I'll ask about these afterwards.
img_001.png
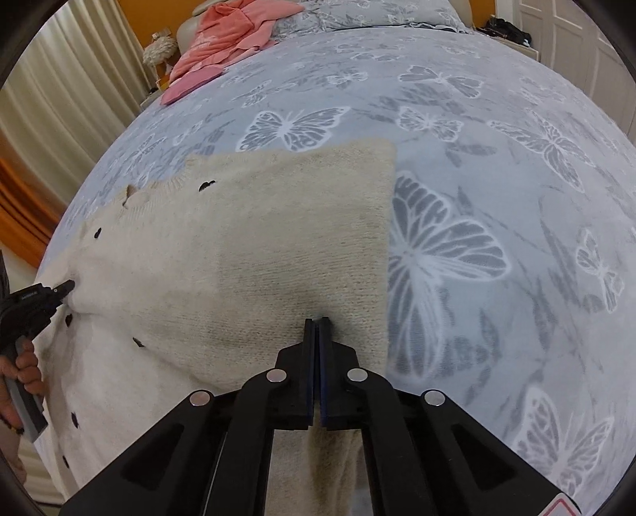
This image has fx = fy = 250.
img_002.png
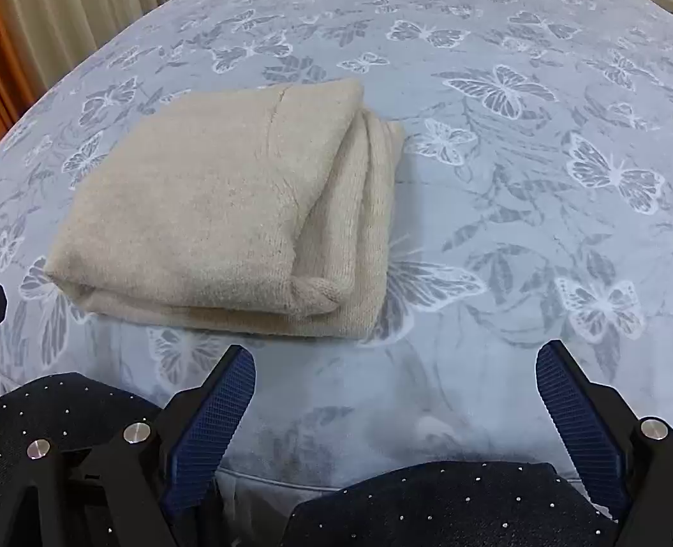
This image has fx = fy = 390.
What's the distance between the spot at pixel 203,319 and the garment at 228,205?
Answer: Roughly 0.079 m in a straight line.
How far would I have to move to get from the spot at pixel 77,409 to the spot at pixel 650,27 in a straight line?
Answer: Looks like 1.214 m.
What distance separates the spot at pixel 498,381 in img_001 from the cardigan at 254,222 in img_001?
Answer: About 0.176 m apart.
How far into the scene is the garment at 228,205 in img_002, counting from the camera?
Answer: About 0.233 m from the camera.
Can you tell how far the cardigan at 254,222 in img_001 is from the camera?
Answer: I'd estimate 0.158 m.
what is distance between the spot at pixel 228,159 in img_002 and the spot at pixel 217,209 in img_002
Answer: approx 0.050 m
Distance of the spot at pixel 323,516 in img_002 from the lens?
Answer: Roughly 0.177 m.
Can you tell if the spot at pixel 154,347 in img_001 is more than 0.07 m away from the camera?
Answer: yes
